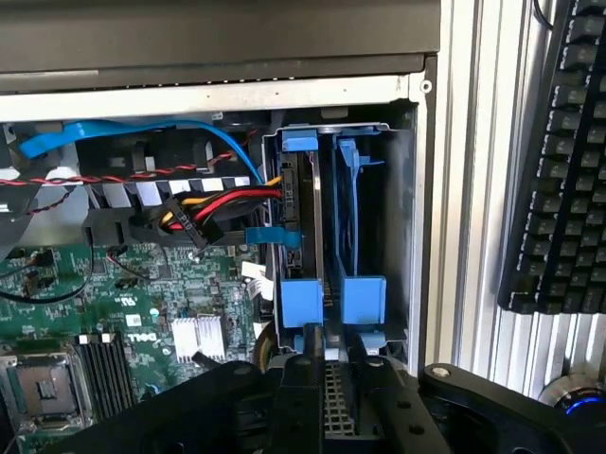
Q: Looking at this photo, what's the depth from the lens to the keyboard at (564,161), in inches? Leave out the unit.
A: 11.8
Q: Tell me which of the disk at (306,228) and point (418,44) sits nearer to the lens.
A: point (418,44)
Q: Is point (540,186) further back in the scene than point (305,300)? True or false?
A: true
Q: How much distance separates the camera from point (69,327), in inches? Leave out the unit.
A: 13.7
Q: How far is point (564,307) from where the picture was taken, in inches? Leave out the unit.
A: 13.3
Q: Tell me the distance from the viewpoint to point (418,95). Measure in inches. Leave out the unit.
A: 6.1
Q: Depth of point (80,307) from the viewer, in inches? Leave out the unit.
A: 13.5
